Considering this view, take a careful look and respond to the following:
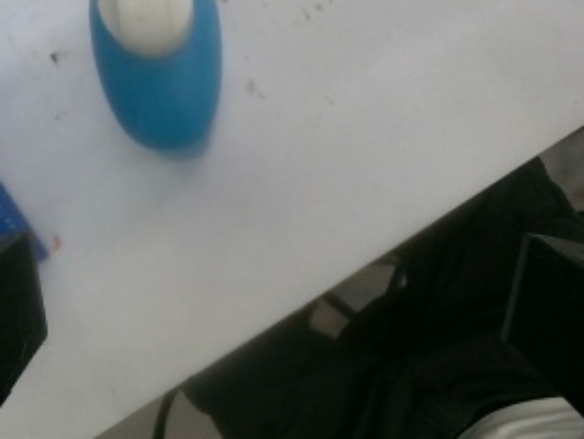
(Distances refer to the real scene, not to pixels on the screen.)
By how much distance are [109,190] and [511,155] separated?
0.31m

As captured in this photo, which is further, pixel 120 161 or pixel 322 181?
pixel 322 181

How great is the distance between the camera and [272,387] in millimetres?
505

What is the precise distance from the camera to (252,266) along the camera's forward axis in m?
0.36

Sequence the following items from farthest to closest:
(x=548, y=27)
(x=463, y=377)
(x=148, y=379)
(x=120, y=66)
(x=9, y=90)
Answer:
(x=463, y=377), (x=548, y=27), (x=148, y=379), (x=9, y=90), (x=120, y=66)

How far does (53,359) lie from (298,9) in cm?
32.5

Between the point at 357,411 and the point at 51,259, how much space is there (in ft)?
1.14

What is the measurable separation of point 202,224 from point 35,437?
220 mm

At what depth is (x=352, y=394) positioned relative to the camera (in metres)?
0.51

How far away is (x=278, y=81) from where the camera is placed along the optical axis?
35.3 cm

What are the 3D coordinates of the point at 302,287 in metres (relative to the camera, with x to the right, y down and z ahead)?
(0.007, 0.054, 0.374)

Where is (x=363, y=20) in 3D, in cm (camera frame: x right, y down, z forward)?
(5.1, -14.6, 36.0)

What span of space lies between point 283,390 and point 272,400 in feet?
0.05

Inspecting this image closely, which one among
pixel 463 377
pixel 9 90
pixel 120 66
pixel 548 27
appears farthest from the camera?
pixel 463 377

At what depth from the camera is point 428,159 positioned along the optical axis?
0.38 meters

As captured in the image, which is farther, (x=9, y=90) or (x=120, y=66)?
(x=9, y=90)

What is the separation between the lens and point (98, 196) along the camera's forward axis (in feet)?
1.11

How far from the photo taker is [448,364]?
526 millimetres

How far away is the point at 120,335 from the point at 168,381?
0.05m

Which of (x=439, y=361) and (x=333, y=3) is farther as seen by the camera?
(x=439, y=361)

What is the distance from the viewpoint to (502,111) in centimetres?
38.6

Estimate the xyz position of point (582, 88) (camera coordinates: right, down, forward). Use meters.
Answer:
(0.219, -0.100, 0.395)

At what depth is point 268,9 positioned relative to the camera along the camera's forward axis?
347 mm
